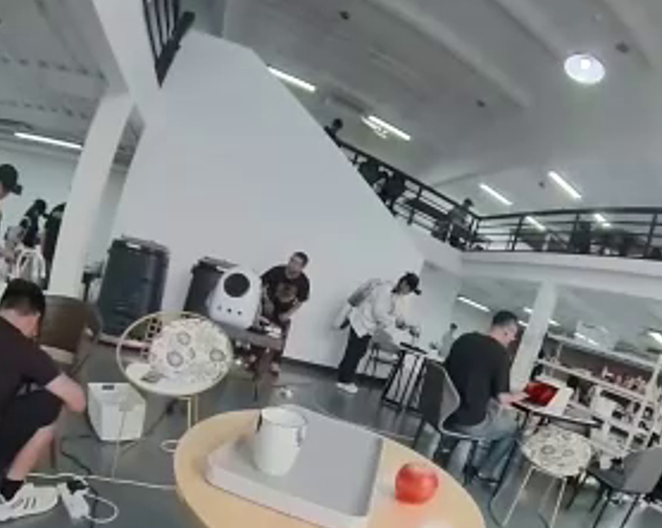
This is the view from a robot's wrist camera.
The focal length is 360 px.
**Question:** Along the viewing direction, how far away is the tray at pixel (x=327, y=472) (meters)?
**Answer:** Around 0.56 m

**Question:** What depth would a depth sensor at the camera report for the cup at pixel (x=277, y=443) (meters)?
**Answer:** Around 0.49 m

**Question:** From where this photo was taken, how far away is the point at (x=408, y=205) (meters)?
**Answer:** Around 7.19 m

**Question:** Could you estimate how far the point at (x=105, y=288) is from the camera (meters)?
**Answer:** Around 3.36 m

